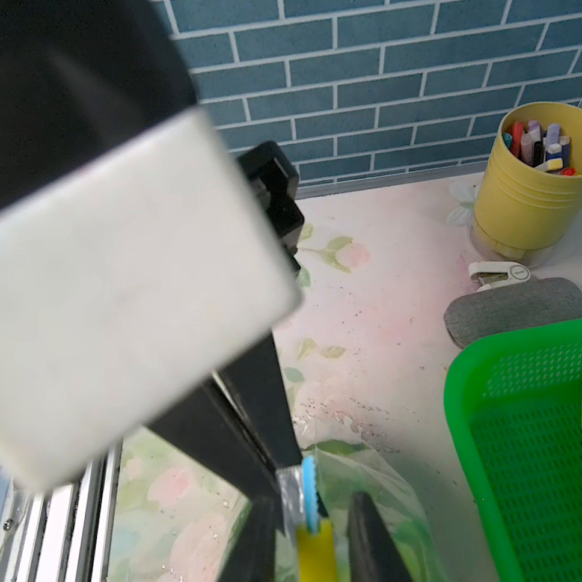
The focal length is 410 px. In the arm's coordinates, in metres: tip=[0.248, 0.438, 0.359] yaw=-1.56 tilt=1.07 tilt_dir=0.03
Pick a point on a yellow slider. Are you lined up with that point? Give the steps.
Yellow slider: at (317, 561)
Going straight down, the gripper lands at: (316, 564)
Gap right in the picture ≈ 0.003 m
Gap up in the picture ≈ -0.009 m
Picture right, in the arm's axes = (cos(yaw), sin(yaw)) = (cos(-1.56), sin(-1.56)) = (0.011, -1.000)
Picture up, in the arm's axes = (-sin(yaw), cos(yaw)) = (1.000, 0.011)
Move = gap right × picture right + gap up × picture up = 0.003 × (0.011, -1.000) + (-0.009) × (1.000, 0.011) = (-0.009, -0.003) m
Goal = tip + move = (0.248, 0.438) + (-0.009, -0.003) = (0.239, 0.435) m
Length of the move = √((-0.009)² + (-0.003)²) = 0.009 m
Lined up (within 0.02 m)? 0.009 < 0.02, so yes
